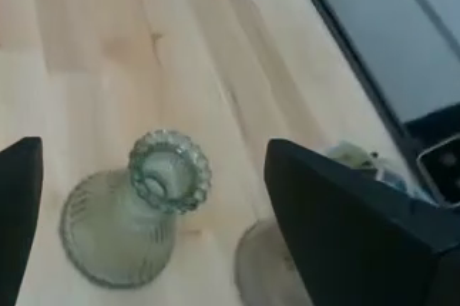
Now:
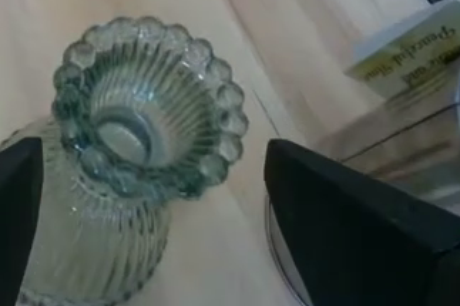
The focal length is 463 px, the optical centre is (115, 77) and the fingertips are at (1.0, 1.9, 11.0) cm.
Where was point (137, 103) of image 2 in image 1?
[163, 170]
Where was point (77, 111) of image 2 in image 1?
[137, 172]
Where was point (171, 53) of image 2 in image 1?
[182, 149]
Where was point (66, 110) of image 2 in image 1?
[134, 168]
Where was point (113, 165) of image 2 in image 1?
[150, 194]
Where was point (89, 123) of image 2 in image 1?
[142, 175]
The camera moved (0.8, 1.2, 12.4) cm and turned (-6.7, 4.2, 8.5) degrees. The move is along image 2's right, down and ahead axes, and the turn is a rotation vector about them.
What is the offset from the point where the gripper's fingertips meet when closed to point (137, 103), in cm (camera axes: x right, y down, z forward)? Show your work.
In image 1: (163, 170)
Lens distortion: small
With the camera's turn undone = (163, 170) rotated by (6.7, -4.2, -8.5) degrees = (137, 109)
Shift in y = 109 - 103 = 6 px, too small to triangulate
Depth by eye ≈ 10.6 cm
Right of the camera = (x - centre x) × depth / focal length = (137 - 115) × 10.6 / 463 = 0.5 cm
Down from the camera = (y - centre y) × depth / focal length = (103 - 77) × 10.6 / 463 = 0.6 cm
Offset = (right, down, depth) - fingertips = (0.5, 0.6, 10.6) - (1.0, 1.9, 11.0) = (-0.5, -1.3, -0.4) cm
Is that point where the fingertips would close? maybe
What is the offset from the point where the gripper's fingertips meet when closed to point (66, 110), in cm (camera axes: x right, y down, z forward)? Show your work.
In image 1: (134, 168)
Lens distortion: small
With the camera's turn undone = (134, 168) rotated by (6.7, -4.2, -8.5) degrees = (109, 112)
Shift in x = 109 - 66 = 43 px
Pixels from centre = 109 - 115 = -6 px
Depth = (focal length × move right - pixels from centre × move ahead) / shift = (463 × 0.8 - (-6) × 12.4) / 43 = (370.4 - (-74.4)) / 43 = 444.8 / 43 = 10.3 cm
Right of the camera = (x - centre x) × depth / focal length = (66 - 115) × 10.3 / 463 = -1.1 cm
Down from the camera = (y - centre y) × depth / focal length = (110 - 77) × 10.3 / 463 = 0.7 cm
Offset = (right, down, depth) - fingertips = (-1.1, 0.7, 10.3) - (1.0, 1.9, 11.0) = (-2.1, -1.2, -0.7) cm
Is that point where the fingertips would close? maybe
